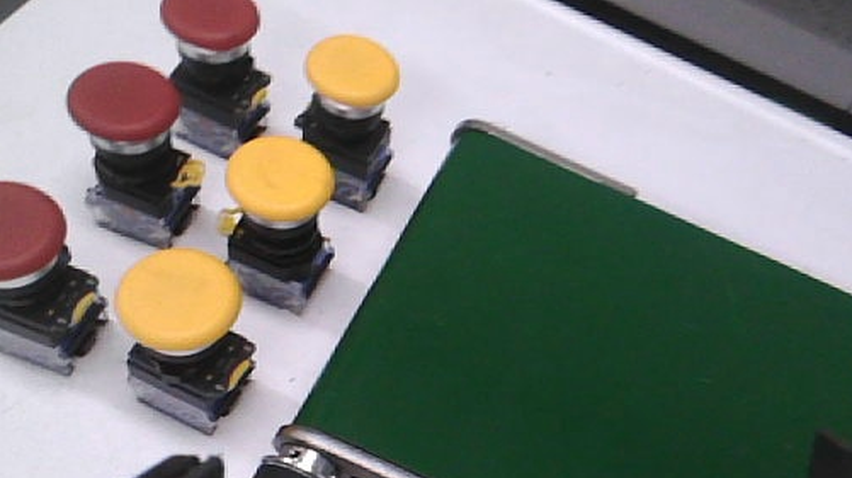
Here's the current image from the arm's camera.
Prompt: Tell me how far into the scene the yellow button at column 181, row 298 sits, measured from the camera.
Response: 27.2 centimetres

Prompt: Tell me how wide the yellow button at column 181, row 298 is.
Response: 3.6 centimetres

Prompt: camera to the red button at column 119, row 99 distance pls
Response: 30.5 centimetres

